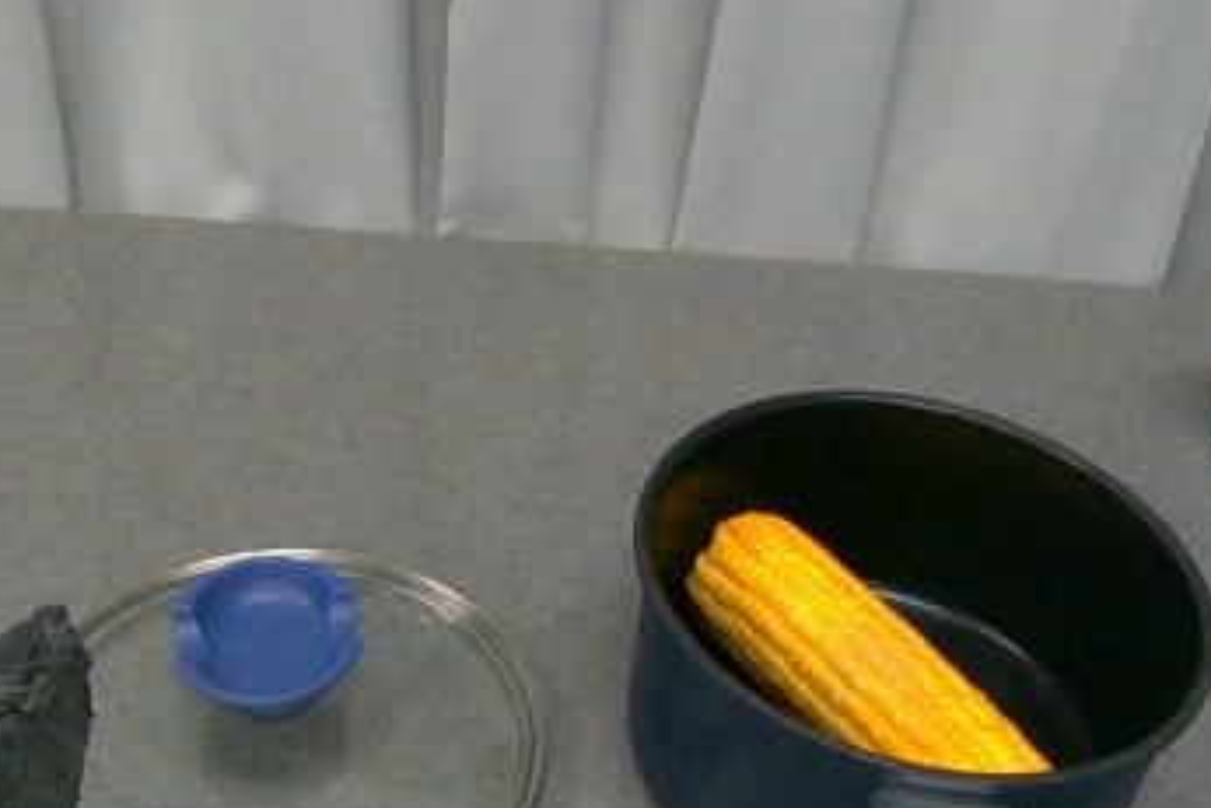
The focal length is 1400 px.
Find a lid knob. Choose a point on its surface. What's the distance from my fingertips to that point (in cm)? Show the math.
Where the fingertips would meet: at (671, 656), depth ≈ 10.2 cm
Lid knob: at (271, 624), depth ≈ 42.2 cm
Ahead = object depth - fingertip depth = 42.2 - 10.2 = 32.0 cm
Right of the fingertips ≈ -8.8 cm
Down from the fingertips ≈ 4.8 cm
Straight-line distance = √(ahead² + right² + down²) = √(32.0² + (-8.8)² + 4.8²) = 33.5 cm
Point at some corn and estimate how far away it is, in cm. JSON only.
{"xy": [792, 610], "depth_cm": 43.1}
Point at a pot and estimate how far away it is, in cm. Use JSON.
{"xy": [1034, 571], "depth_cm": 47.1}
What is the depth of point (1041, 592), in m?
0.473
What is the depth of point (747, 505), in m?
0.479
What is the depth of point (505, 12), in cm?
65.4
